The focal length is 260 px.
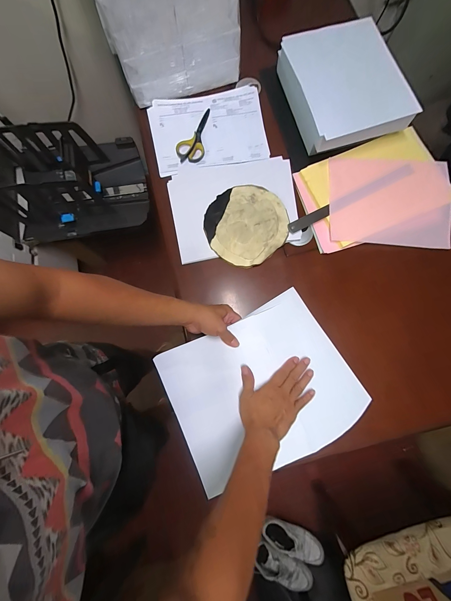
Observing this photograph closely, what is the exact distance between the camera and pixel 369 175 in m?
0.600

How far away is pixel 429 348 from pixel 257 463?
1.398 ft

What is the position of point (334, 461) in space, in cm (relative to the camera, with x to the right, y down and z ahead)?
(52.4, 77.2, 122.5)

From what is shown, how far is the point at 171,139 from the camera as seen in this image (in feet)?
2.121

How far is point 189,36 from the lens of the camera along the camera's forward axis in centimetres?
55.8

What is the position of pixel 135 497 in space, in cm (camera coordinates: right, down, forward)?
(-14.5, 31.8, 41.3)

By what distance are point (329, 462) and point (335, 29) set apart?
1547 millimetres

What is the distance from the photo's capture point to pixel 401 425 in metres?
0.486

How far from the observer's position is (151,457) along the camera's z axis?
0.430m

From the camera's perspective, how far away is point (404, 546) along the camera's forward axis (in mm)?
706

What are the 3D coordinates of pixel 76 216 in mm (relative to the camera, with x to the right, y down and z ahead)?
(-587, -331, 1011)

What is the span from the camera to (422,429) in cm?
48.9

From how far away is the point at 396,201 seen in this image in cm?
56.4

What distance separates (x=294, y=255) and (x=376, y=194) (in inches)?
8.82

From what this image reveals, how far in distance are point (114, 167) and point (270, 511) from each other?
1693mm

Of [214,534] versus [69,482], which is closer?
[69,482]

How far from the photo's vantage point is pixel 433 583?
67.5 centimetres

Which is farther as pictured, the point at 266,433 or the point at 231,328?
the point at 231,328

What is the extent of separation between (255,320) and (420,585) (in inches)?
33.82

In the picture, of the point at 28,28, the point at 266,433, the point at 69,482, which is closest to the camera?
the point at 69,482

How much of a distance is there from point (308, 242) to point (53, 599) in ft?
2.049

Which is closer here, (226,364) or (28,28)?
(226,364)

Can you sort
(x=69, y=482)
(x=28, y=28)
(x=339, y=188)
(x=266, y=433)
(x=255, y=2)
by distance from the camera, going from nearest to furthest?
(x=69, y=482)
(x=266, y=433)
(x=339, y=188)
(x=255, y=2)
(x=28, y=28)
